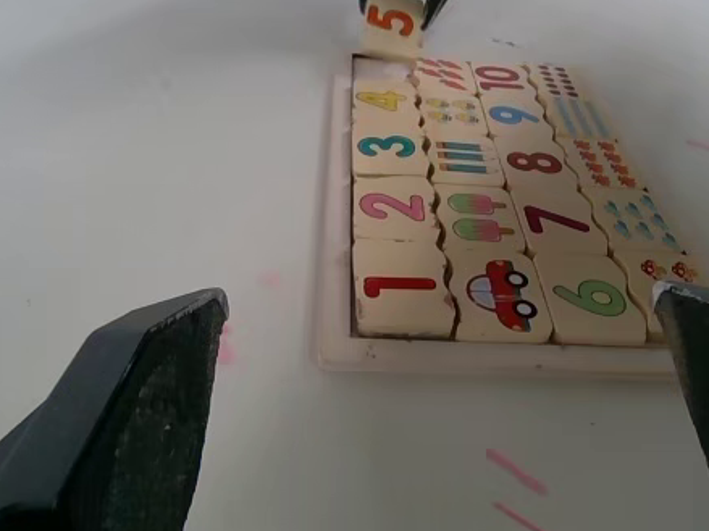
- Is the point at (430,459) nearer to the point the photo was taken from than the point at (262,199)? Write 1 for yes and 0 for no.
= 1
- Is the point at (288,275) nearer to the point the photo was taken from than the point at (110,405)? Write 1 for yes and 0 for no.
= 0
- Is the point at (465,494) nearer to the point the photo was taken from than the puzzle board at (495,359)? Write 1 for yes and 0 for no.
= 1
- What's the range from the camera to the point at (449,386), in centimetres? Just the number.
= 16.4
- please estimate depth for the point at (457,354)
(Unit: centimetres) Just the number.
= 16.9
- need distance the point at (288,275) to the point at (110,405)
(Unit: centimetres) Just the number.
= 12.6
